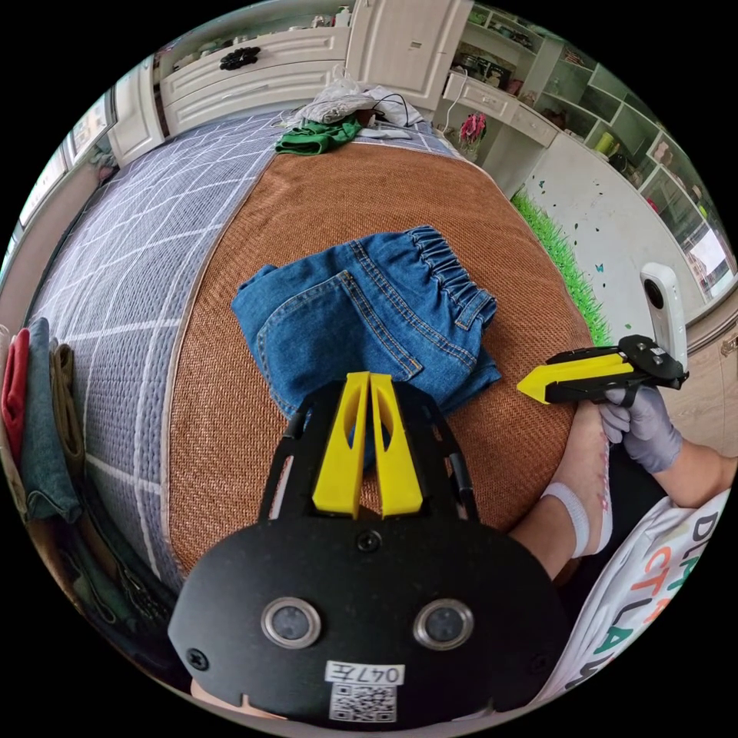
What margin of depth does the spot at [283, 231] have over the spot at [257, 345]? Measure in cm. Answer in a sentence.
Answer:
Subtracting the depth of the spot at [257, 345] from that of the spot at [283, 231] gives 12.2 cm.
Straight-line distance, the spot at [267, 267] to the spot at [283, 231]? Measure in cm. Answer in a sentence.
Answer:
A string stretched from the spot at [267, 267] to the spot at [283, 231] would measure 16.8 cm.
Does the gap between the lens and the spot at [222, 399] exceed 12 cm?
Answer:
yes
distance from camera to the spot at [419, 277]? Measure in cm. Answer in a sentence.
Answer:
In this image, the depth of the spot at [419, 277] is roughly 30.1 cm.
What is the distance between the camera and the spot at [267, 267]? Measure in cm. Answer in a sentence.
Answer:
From the look of it, the spot at [267, 267] is 31.7 cm from the camera.
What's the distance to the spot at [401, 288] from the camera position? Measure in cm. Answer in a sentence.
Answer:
The spot at [401, 288] sits 30.8 cm from the camera.
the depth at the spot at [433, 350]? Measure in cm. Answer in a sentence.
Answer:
The estimated depth of the spot at [433, 350] from the camera is 27.8 cm.
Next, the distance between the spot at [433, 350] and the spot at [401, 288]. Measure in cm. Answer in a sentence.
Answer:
The spot at [433, 350] and the spot at [401, 288] are 10.9 cm apart.
